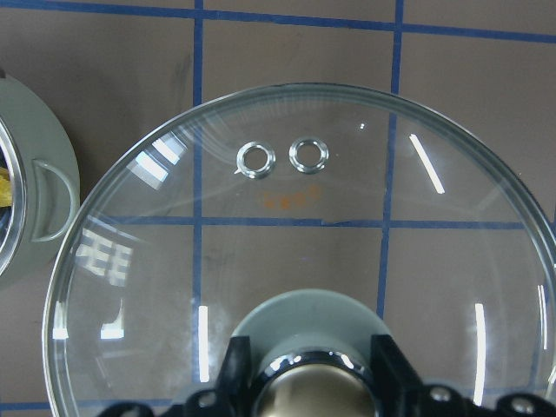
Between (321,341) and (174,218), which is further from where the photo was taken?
(174,218)

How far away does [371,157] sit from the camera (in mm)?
465

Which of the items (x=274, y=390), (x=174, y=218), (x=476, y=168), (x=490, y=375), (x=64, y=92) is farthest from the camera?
(x=64, y=92)

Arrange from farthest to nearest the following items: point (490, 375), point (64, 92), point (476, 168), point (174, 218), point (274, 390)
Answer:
1. point (64, 92)
2. point (174, 218)
3. point (490, 375)
4. point (476, 168)
5. point (274, 390)

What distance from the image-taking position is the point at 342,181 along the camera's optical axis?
1.536 feet

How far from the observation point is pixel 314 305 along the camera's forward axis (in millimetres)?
149

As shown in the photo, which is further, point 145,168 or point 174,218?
point 174,218

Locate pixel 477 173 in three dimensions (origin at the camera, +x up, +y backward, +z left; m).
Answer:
(0.015, -0.180, -0.087)

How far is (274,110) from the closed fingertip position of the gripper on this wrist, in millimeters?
113

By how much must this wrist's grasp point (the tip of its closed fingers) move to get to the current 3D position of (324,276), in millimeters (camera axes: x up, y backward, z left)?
(-28, -341, -41)

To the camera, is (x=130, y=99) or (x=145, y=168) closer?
(x=145, y=168)

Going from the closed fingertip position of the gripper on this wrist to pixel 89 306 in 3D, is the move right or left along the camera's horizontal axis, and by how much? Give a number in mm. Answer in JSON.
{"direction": "left", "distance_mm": 108}

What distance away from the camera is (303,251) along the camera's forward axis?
1.583 ft

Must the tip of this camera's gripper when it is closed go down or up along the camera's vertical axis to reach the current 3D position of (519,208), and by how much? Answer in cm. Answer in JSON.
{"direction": "up", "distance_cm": 5.9}

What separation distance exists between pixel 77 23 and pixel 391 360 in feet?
1.573

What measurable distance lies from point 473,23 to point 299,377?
51.0cm

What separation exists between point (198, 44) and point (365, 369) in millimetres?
425

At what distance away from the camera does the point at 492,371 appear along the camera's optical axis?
31.4 centimetres

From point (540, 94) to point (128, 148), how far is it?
517mm

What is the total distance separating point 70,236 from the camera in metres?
0.184

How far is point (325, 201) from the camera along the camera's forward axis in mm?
467

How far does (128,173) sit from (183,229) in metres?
0.251

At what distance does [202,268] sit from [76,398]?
0.263 metres

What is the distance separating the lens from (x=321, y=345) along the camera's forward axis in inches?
5.26

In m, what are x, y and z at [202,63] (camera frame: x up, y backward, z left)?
(0.164, -0.463, 0.093)

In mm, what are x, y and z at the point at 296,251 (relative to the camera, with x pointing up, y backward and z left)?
(-55, -481, -16)

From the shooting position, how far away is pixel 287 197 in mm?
454
